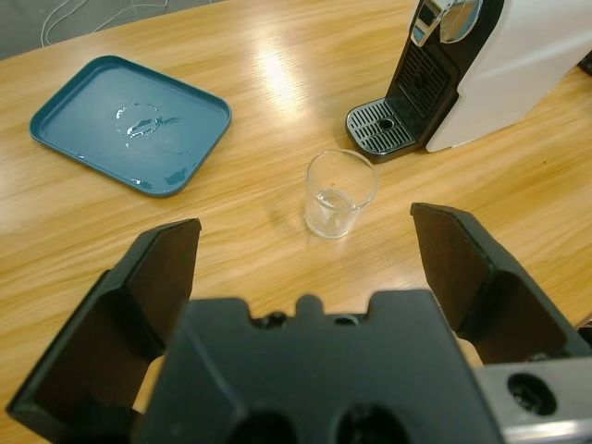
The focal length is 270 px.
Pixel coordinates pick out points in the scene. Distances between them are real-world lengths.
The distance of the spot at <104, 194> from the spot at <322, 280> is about 28.7 cm.
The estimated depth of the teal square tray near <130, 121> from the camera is 37.4 cm.
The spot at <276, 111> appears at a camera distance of 39.9 cm.
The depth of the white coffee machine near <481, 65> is 25.3 cm.
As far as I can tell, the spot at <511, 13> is 21.2 cm from the camera.
